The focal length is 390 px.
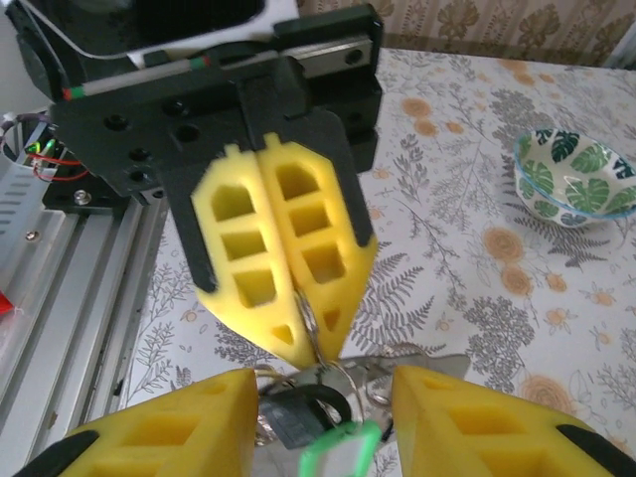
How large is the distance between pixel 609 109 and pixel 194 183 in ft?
2.12

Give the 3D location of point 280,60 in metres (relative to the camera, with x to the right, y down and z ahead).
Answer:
(-0.012, -0.051, 0.112)

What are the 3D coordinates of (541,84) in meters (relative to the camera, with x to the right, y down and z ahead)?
(0.323, -0.225, 0.563)

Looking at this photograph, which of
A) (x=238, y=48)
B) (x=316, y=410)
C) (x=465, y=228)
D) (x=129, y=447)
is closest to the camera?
(x=129, y=447)

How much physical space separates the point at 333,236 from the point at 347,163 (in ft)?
0.07

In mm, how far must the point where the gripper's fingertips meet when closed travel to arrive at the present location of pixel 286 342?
16

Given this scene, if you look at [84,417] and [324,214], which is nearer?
[324,214]

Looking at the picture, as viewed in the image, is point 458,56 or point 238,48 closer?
point 238,48

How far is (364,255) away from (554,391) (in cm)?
27.8

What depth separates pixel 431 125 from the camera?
1.564 feet

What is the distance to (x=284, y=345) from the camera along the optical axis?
10.2 centimetres

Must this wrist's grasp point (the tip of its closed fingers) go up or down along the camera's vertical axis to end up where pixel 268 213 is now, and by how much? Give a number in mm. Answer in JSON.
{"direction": "up", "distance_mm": 42}

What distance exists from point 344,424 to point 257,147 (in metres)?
0.07

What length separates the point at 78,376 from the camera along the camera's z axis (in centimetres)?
27.0

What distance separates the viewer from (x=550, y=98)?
54.3 cm

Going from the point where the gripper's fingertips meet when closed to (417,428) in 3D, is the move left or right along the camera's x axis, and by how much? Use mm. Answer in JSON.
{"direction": "right", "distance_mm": 17}

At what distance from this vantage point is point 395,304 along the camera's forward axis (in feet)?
1.07

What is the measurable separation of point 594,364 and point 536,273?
0.09 m

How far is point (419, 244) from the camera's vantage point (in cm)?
36.6

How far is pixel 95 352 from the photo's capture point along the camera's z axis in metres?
0.28

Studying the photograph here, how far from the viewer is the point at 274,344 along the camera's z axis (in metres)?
0.10

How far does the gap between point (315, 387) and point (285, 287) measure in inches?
1.01

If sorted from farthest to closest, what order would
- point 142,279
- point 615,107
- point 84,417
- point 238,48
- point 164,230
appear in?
point 615,107
point 164,230
point 142,279
point 84,417
point 238,48

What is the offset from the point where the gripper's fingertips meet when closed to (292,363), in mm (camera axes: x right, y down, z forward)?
(-9, -3, 9)

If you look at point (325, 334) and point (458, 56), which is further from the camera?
point (458, 56)

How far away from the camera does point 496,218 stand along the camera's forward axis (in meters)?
0.40

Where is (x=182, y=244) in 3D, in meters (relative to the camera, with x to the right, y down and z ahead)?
(-0.036, 0.002, 0.102)
